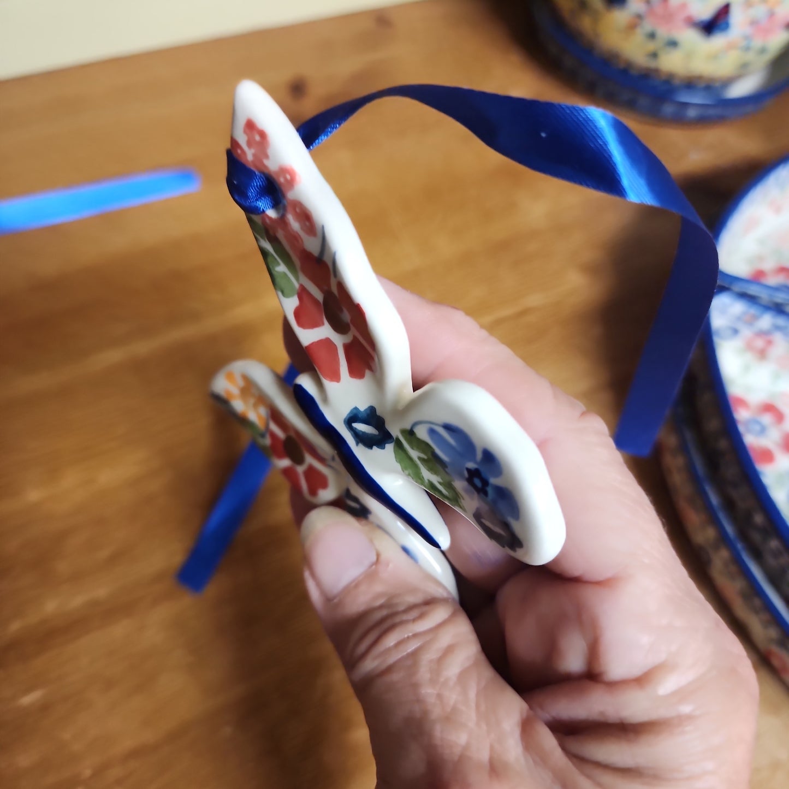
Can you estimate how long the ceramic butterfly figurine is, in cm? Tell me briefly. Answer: 10.0 centimeters end to end.
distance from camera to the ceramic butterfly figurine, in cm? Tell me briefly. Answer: 20.8 centimeters, roughly.
